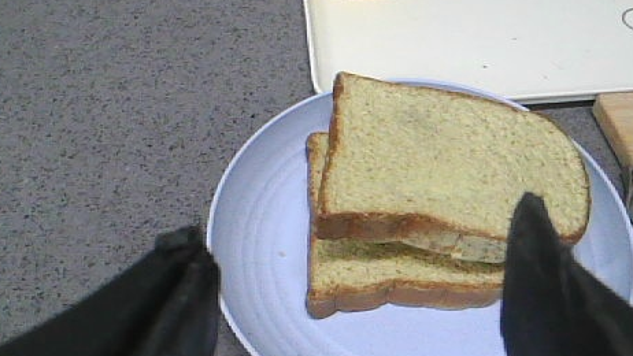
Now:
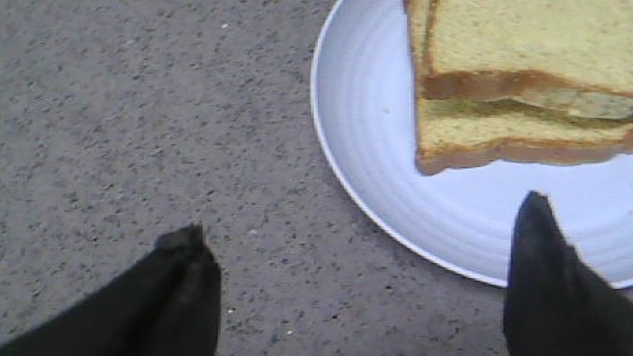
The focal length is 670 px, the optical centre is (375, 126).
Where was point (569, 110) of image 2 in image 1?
[452, 253]
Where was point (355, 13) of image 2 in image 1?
[258, 158]
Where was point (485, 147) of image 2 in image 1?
[375, 289]
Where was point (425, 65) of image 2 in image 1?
[319, 206]
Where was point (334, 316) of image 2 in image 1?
out of view
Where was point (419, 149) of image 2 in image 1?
[311, 291]
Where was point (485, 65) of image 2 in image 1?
[375, 207]
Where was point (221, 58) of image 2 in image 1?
[119, 199]
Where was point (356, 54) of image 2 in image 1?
[256, 197]
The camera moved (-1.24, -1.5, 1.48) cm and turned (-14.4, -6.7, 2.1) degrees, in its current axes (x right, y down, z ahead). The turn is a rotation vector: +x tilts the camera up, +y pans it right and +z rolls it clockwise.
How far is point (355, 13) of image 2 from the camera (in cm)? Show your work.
In image 1: (258, 158)
Lens distortion: small
With the camera's turn undone = (258, 158) rotated by (14.4, 6.7, -2.1) degrees = (335, -9)
Disparity in y = -9 - 13 = -22 px
Pixels from centre = -9 - 126 = -135 px
Depth = (focal length * move down - pixels from centre * move ahead) / disparity = (670 * (-1.5) - (-135) * 1.48) / (-22) = (-1005 - (-199.8)) / (-22) = -805.2 / (-22) = 36.6 cm
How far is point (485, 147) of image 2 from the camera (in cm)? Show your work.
In image 1: (375, 289)
Lens distortion: small
With the camera's turn undone = (375, 289) rotated by (14.4, 6.7, -2.1) degrees = (456, 116)
Disparity in y = 116 - 147 = -31 px
Pixels from centre = 116 - 126 = -10 px
Depth = (focal length * move down - pixels from centre * move ahead) / disparity = (670 * (-1.5) - (-10) * 1.48) / (-31) = (-1005 - (-14.8)) / (-31) = -990.2 / (-31) = 31.9 cm
